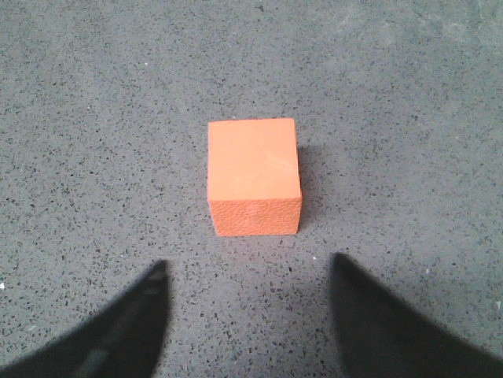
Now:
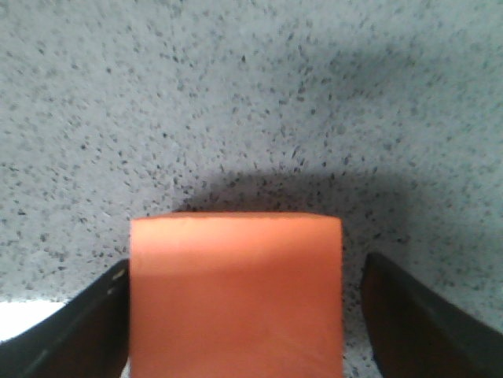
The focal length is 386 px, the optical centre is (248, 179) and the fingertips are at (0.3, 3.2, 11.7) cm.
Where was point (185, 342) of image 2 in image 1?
[232, 162]
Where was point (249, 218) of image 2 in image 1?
[256, 120]
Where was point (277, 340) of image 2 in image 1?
[270, 159]
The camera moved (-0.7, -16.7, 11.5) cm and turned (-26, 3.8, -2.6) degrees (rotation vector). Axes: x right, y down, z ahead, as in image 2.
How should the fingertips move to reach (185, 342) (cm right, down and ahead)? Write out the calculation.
In image 1: (232, 162)
Lens distortion: small
Without the rotation = (232, 162) rotated by (26, -3.8, 2.6) degrees = (207, -33)
Disparity in y = -33 - 342 = -375 px
Pixels from centre = -33 - 179 = -212 px
Depth = (focal length · move down - pixels from centre · move ahead) / disparity = (386 · (-16.7) - (-212) · 11.5) / (-375) = (-6446.2 - (-2438)) / (-375) = -4008.2 / (-375) = 10.7 cm
Right of the camera = (x - centre x) · depth / focal length = (185 - 248) · 10.7 / 386 = -1.7 cm
Down from the camera = (y - centre y) · depth / focal length = (342 - 179) · 10.7 / 386 = 4.5 cm
From the fingertips = (right, down, depth) - fingertips = (-1.7, 4.5, 10.7) - (0.3, 3.2, 11.7) = (-2.0, 1.3, -1.0) cm
Would the fingertips close on that exact spot? maybe
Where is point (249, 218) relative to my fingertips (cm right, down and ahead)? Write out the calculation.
In image 1: (256, 120)
Lens distortion: small
Without the rotation = (256, 120) rotated by (26, -3.8, 2.6) degrees = (237, -88)
Disparity in y = -88 - 218 = -306 px
Pixels from centre = -88 - 179 = -267 px
Depth = (focal length · move down - pixels from centre · move ahead) / disparity = (386 · (-16.7) - (-267) · 11.5) / (-306) = (-6446.2 - (-3070.5)) / (-306) = -3375.7 / (-306) = 11.0 cm
Right of the camera = (x - centre x) · depth / focal length = (249 - 248) · 11.0 / 386 = 0.0 cm
Down from the camera = (y - centre y) · depth / focal length = (218 - 179) · 11.0 / 386 = 1.1 cm
From the fingertips = (right, down, depth) - fingertips = (0.0, 1.1, 11.0) - (0.3, 3.2, 11.7) = (-0.3, -2.1, -0.7) cm
Would the fingertips close on that exact spot? no
